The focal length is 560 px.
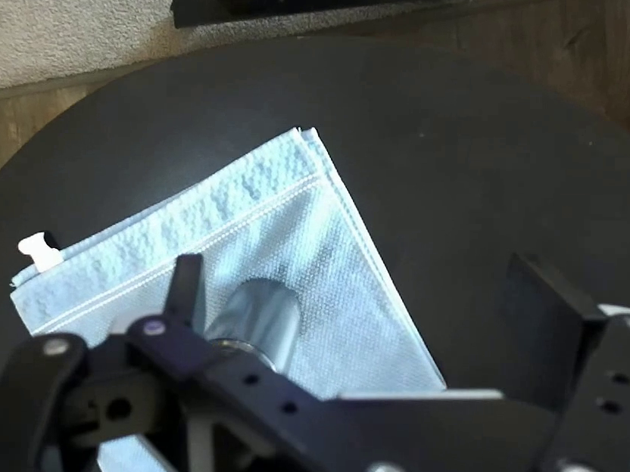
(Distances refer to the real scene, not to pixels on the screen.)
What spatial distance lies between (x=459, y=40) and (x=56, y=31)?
1006 millimetres

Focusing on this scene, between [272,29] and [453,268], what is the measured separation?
92.6 cm

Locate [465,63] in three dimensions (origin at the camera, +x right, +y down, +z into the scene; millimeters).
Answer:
(147, -172, 568)

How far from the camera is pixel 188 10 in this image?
131.6cm

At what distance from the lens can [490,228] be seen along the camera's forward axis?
0.591 metres

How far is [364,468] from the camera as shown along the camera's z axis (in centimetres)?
7.2

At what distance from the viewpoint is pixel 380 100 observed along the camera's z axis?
1.902 ft

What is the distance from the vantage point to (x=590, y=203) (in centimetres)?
58.0

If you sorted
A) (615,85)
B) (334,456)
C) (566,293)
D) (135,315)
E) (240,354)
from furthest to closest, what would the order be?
(615,85)
(135,315)
(566,293)
(240,354)
(334,456)

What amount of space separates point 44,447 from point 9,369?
2.4cm

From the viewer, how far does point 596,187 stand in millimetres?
577

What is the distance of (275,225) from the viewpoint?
595mm

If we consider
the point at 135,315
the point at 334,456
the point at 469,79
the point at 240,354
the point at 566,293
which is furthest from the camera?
the point at 135,315

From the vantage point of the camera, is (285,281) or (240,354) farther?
(285,281)

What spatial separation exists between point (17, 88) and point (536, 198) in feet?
4.500

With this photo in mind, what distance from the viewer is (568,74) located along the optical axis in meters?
1.254

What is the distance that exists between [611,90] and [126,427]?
4.469 feet

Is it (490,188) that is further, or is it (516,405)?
(490,188)

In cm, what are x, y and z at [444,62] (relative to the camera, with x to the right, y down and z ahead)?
(12.7, -17.4, 56.9)

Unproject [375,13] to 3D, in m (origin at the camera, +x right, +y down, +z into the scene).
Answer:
(0.134, -0.506, 1.273)

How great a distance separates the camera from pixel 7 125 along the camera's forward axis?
4.716 feet

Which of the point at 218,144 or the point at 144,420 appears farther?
the point at 218,144
